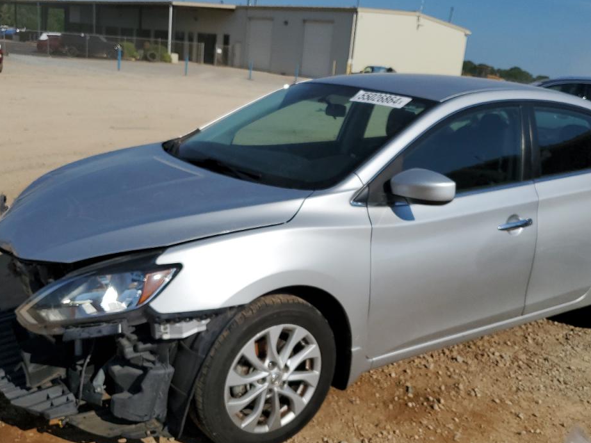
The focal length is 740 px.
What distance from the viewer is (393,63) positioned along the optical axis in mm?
49685

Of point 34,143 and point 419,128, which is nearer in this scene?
point 419,128

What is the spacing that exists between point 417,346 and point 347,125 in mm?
1375

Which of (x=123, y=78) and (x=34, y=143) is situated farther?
(x=123, y=78)

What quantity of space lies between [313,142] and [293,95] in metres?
0.58

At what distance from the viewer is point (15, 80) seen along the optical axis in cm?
2354

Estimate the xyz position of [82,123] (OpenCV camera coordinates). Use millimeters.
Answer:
(-3909, -1793, 13887)

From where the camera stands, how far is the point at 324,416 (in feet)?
12.9

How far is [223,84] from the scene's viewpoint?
3473cm

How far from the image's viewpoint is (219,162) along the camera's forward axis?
4201 mm

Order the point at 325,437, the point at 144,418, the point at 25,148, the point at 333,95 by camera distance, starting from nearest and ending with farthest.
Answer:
the point at 144,418 → the point at 325,437 → the point at 333,95 → the point at 25,148

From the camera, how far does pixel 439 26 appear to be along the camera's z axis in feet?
172

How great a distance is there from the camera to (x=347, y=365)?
3.77 meters

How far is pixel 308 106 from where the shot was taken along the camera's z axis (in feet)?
15.7

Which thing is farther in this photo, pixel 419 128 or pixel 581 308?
pixel 581 308

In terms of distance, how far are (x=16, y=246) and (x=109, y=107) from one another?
1454cm

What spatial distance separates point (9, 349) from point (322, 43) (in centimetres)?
4746

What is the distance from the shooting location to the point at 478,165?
167 inches

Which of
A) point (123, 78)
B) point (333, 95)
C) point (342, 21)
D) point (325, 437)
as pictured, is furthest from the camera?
point (342, 21)

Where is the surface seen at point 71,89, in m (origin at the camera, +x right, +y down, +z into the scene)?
(-6.41, -3.76, 21.64)

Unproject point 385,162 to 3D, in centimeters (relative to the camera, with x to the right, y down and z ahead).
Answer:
(46, -30, 381)

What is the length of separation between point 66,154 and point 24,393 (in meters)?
7.64

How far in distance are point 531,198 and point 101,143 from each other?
8.57 metres
